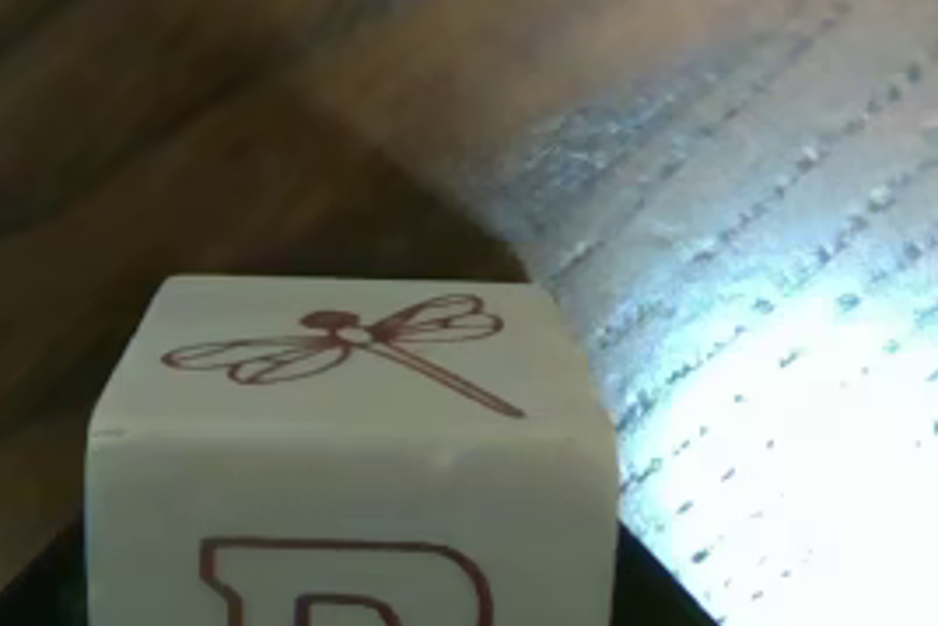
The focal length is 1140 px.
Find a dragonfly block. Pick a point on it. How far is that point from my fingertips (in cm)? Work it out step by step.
Where the fingertips would meet: at (335, 548), depth ~ 9.5 cm
Dragonfly block: at (348, 438), depth ~ 7.1 cm
Ahead = object depth - fingertip depth = 7.1 - 9.5 = -2.4 cm
Right of the fingertips ~ 0.1 cm
Down from the fingertips ~ -1.5 cm
Total distance = sqrt(ahead**2 + right**2 + down**2) = sqrt((-2.4)**2 + 0.1**2 + (-1.5)**2) = 2.8 cm
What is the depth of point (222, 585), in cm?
7.1
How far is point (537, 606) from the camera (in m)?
0.071
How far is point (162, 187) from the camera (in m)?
0.094
